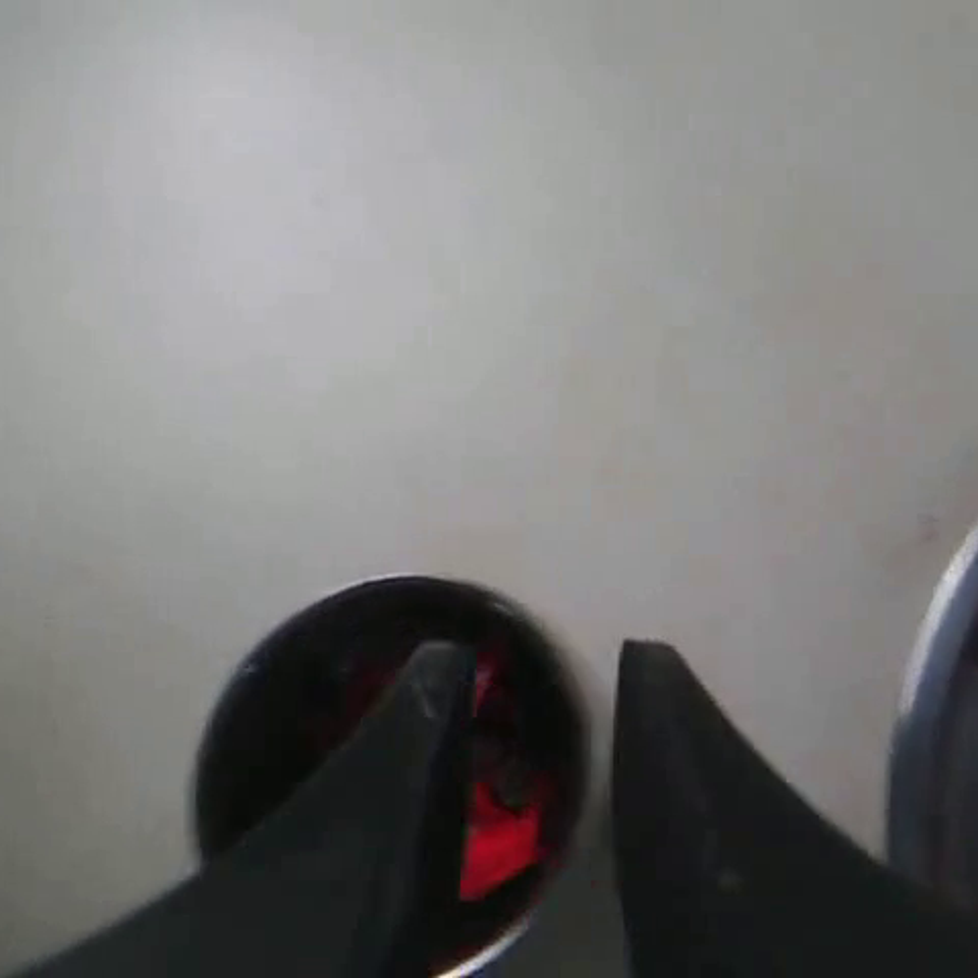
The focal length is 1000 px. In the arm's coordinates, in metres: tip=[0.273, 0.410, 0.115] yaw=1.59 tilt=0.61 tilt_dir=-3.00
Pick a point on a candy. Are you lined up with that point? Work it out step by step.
Candy: pixel (502, 840)
Spot straight below the gripper: (571, 710)
Error right in the picture ≈ -0.013 m
Error up in the picture ≈ -0.023 m
Picture right, in the arm's axes = (cos(yaw), sin(yaw)) = (cos(1.59), sin(1.59)) = (-0.019, 1.000)
Picture up, in the arm's axes = (-sin(yaw), cos(yaw)) = (-1.000, -0.019)
Move = error right * picture right + error up * picture up = -0.013 * (-0.019, 1.000) + (-0.023) * (-1.000, -0.019) = (0.023, -0.013) m
Target = tip + move = (0.273, 0.410) + (0.023, -0.013) = (0.296, 0.397) m
Length of the move = sqrt(0.023^2 + (-0.013)^2) = 0.026 m
Lined up (within 0.02 m)? 0.026 >= 0.02, so no
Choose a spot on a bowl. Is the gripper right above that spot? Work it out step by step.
Bowl: pixel (926, 675)
Spot straight below the gripper: (571, 710)
Error right in the picture ≈ 0.071 m
Error up in the picture ≈ 0.009 m
Picture right, in the arm's axes = (cos(yaw), sin(yaw)) = (cos(1.59), sin(1.59)) = (-0.019, 1.000)
Picture up, in the arm's axes = (-sin(yaw), cos(yaw)) = (-1.000, -0.019)
Move = error right * picture right + error up * picture up = 0.071 * (-0.019, 1.000) + 0.009 * (-1.000, -0.019) = (-0.010, 0.071) m
Target = tip + move = (0.273, 0.410) + (-0.010, 0.071) = (0.263, 0.481) m
Length of the move = sqrt((-0.010)^2 + 0.071^2) = 0.072 m
Lined up (within 0.02 m)? 0.072 >= 0.02, so no
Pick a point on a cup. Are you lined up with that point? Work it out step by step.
Cup: pixel (235, 714)
Spot straight below the gripper: (571, 710)
Error right in the picture ≈ -0.057 m
Error up in the picture ≈ -0.001 m
Picture right, in the arm's axes = (cos(yaw), sin(yaw)) = (cos(1.59), sin(1.59)) = (-0.019, 1.000)
Picture up, in the arm's axes = (-sin(yaw), cos(yaw)) = (-1.000, -0.019)
Move = error right * picture right + error up * picture up = -0.057 * (-0.019, 1.000) + (-0.001) * (-1.000, -0.019) = (0.002, -0.057) m
Target = tip + move = (0.273, 0.410) + (0.002, -0.057) = (0.275, 0.353) m
Length of the move = sqrt(0.002^2 + (-0.057)^2) = 0.057 m
Lined up (within 0.02 m)? 0.057 >= 0.02, so no
